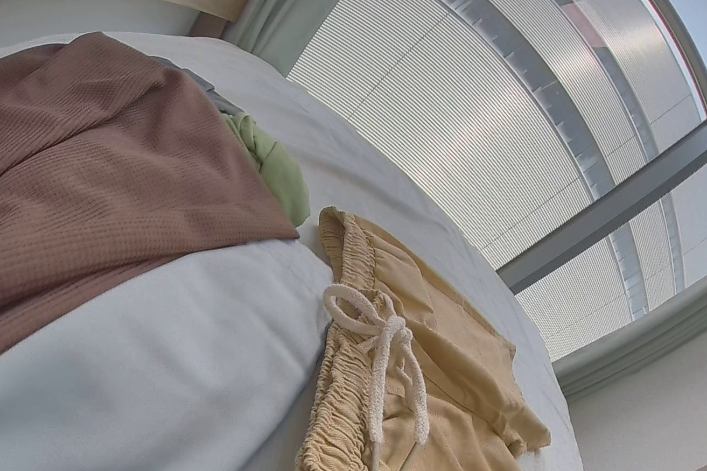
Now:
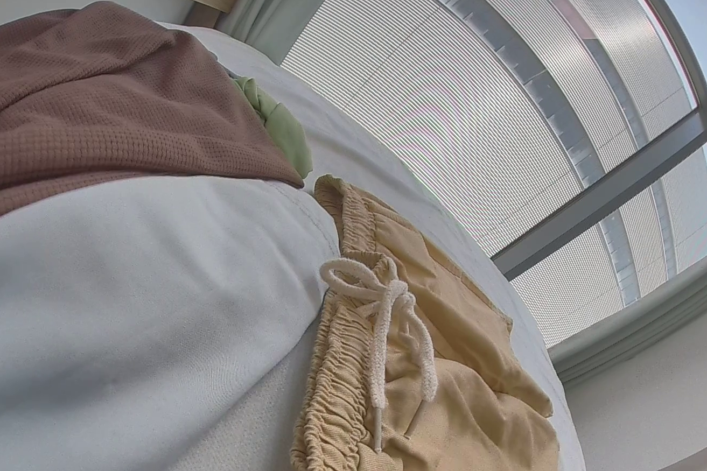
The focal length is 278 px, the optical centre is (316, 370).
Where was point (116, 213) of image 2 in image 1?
[104, 336]
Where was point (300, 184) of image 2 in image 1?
[295, 236]
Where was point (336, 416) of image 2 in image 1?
moved
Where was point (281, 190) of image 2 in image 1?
[273, 253]
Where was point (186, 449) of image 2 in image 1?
out of view
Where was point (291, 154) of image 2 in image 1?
[287, 202]
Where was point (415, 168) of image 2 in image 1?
[423, 180]
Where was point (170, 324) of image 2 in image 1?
[165, 430]
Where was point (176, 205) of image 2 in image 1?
[162, 307]
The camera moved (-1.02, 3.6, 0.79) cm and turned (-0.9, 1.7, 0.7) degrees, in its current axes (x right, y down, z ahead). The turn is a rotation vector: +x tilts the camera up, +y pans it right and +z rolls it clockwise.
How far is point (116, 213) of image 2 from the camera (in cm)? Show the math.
Same point in image 1: (104, 336)
Lens distortion: too large to triangulate
Depth ≈ 6.5 cm
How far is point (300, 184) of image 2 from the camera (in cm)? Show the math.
Same point in image 1: (295, 236)
Lens distortion: too large to triangulate
Depth ≈ 18.0 cm
